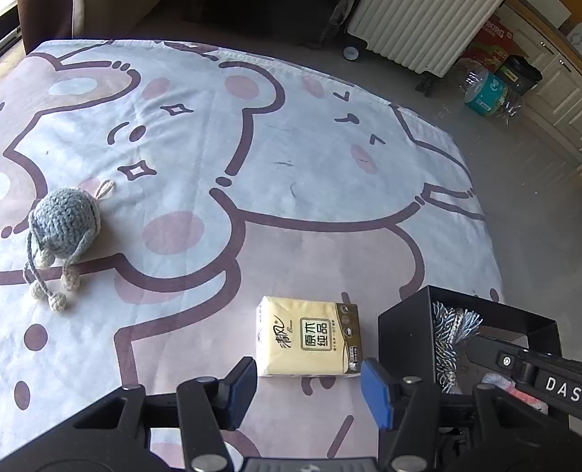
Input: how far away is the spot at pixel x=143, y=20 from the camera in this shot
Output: about 748 millimeters
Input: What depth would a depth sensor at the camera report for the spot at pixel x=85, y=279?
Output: about 219 millimeters
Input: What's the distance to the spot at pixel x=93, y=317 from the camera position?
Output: about 207 millimeters
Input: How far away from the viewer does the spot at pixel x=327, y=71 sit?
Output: about 853 millimeters
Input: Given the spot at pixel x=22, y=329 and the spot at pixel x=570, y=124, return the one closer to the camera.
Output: the spot at pixel x=22, y=329
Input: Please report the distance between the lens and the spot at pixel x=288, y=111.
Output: about 396 millimeters
